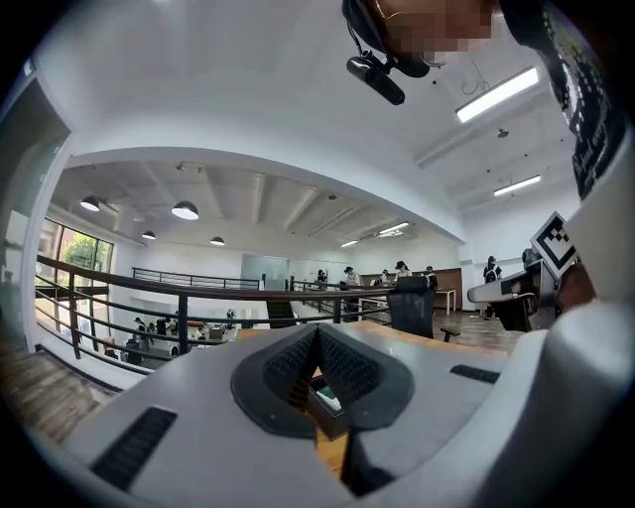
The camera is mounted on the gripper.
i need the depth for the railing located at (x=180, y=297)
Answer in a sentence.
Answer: The camera is separated from the railing located at (x=180, y=297) by 82 cm.
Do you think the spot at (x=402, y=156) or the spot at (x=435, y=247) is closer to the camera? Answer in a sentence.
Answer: For the spot at (x=402, y=156) versus the spot at (x=435, y=247), closer to the camera is the spot at (x=402, y=156).
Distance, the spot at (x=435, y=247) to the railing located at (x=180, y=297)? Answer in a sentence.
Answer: The straight-line distance between the spot at (x=435, y=247) and the railing located at (x=180, y=297) is 619 cm.
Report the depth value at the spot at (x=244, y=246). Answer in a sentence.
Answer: Relative to the camera, the spot at (x=244, y=246) sits at a depth of 563 cm.
